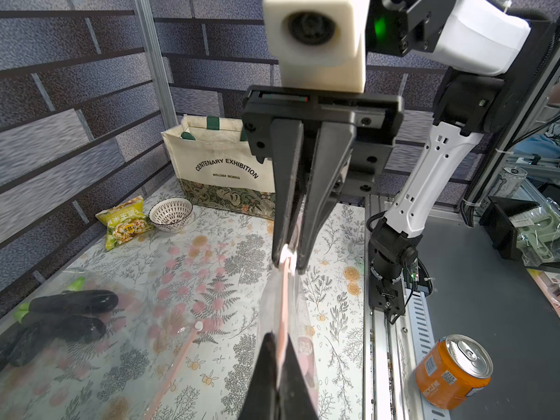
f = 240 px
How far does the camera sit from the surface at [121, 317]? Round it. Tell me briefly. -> Depth: 19 inches.
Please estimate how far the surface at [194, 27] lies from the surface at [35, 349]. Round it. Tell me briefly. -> Roughly 32 inches.
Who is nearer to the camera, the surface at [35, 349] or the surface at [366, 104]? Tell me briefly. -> The surface at [366, 104] is closest.
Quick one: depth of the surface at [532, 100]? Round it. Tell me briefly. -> I'd say 22 inches.
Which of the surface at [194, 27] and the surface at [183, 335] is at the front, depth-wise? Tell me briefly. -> That's the surface at [183, 335].
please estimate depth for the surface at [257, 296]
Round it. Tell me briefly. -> Around 21 inches.
